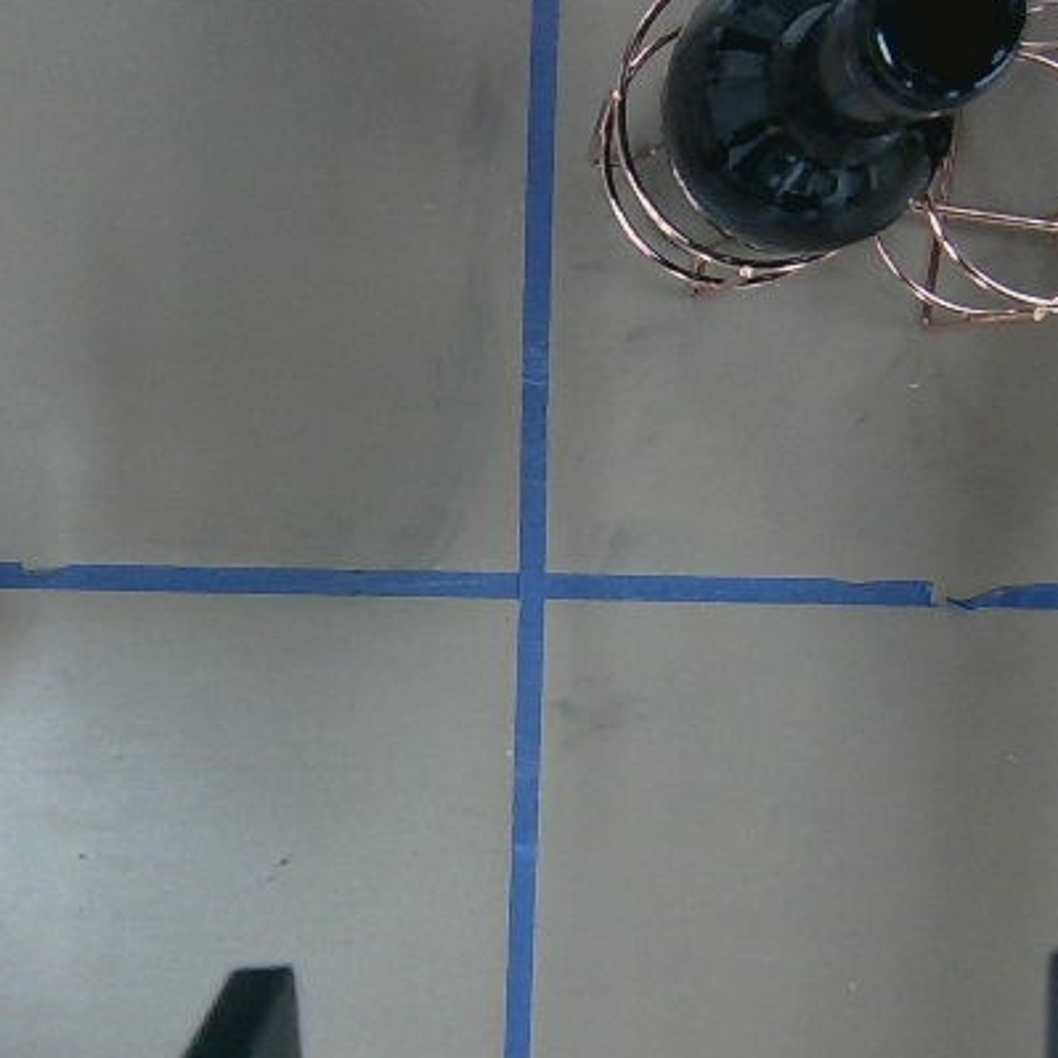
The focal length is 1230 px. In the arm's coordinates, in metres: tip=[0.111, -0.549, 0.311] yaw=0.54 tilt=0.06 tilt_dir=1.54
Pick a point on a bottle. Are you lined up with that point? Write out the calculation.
Bottle: at (818, 75)
Spot straight below the gripper: (582, 650)
Error right in the picture ≈ 0.042 m
Error up in the picture ≈ 0.145 m
Picture right, in the arm's axes = (cos(yaw), sin(yaw)) = (cos(0.54), sin(0.54)) = (0.858, 0.514)
Picture up, in the arm's axes = (-sin(yaw), cos(yaw)) = (-0.514, 0.858)
Move = error right × picture right + error up × picture up = 0.042 × (0.858, 0.514) + 0.145 × (-0.514, 0.858) = (-0.038, 0.146) m
New position = tip + move = (0.111, -0.549) + (-0.038, 0.146) = (0.073, -0.403) m
Length of the move = √((-0.038)² + 0.146²) = 0.151 m
Lined up (within 0.02 m)? 0.151 ≥ 0.02, so no
